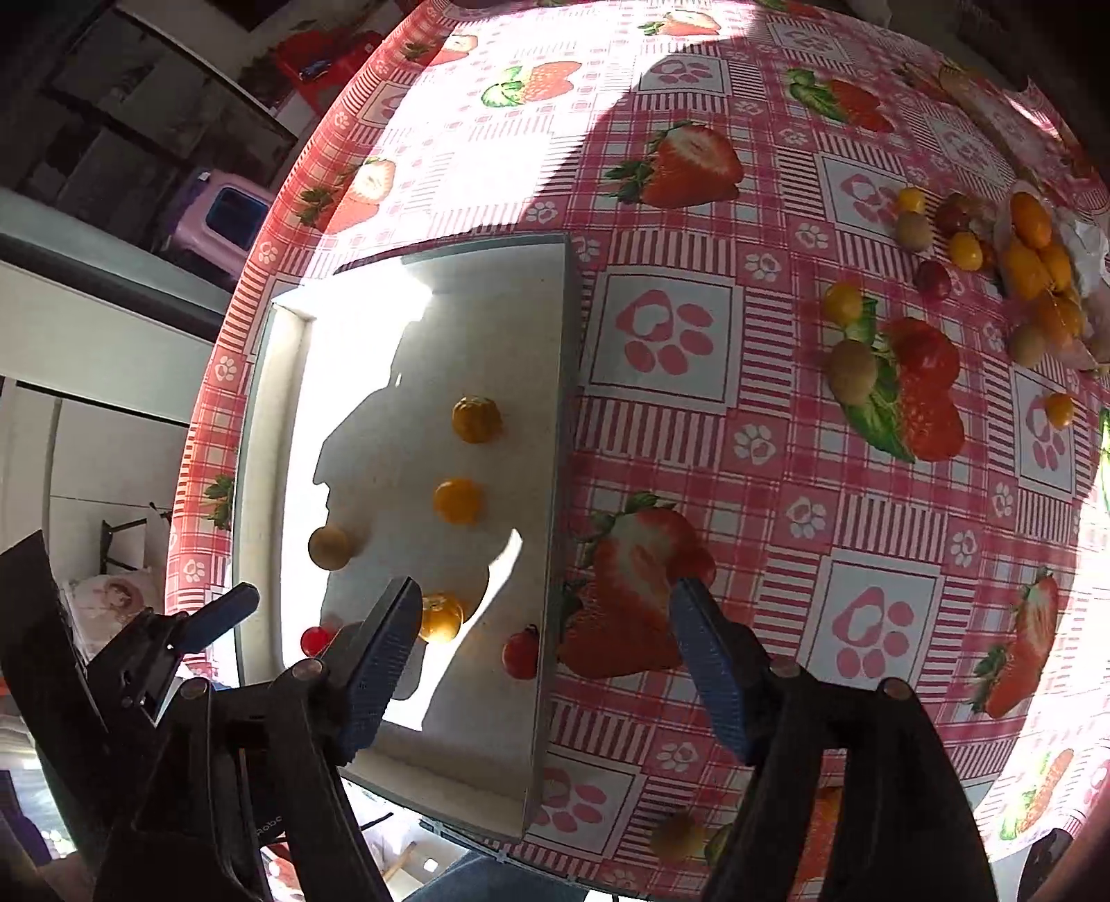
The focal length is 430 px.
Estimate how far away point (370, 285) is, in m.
0.222
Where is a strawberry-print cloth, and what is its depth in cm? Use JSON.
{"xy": [865, 565], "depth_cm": 14.8}
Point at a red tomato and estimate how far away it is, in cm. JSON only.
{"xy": [522, 649], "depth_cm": 17.7}
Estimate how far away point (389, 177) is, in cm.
26.8
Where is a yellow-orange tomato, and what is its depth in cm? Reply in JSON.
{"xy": [456, 499], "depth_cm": 19.2}
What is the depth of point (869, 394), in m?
0.144
